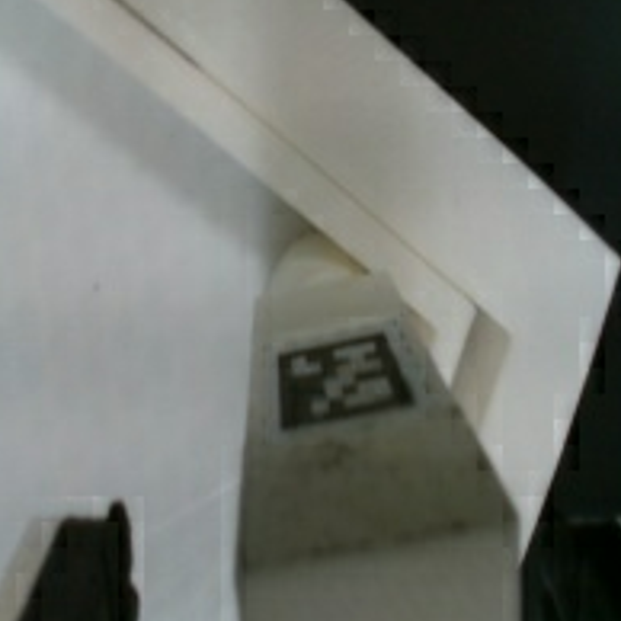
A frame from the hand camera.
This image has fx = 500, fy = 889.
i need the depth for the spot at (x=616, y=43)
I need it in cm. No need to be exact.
14 centimeters
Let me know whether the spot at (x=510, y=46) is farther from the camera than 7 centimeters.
yep
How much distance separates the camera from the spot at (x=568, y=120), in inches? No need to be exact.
6 inches
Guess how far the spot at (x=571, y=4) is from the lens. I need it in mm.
136 millimeters
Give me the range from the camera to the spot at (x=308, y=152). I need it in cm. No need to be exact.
11 centimeters
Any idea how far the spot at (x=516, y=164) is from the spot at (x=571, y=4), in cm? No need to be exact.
4 centimeters
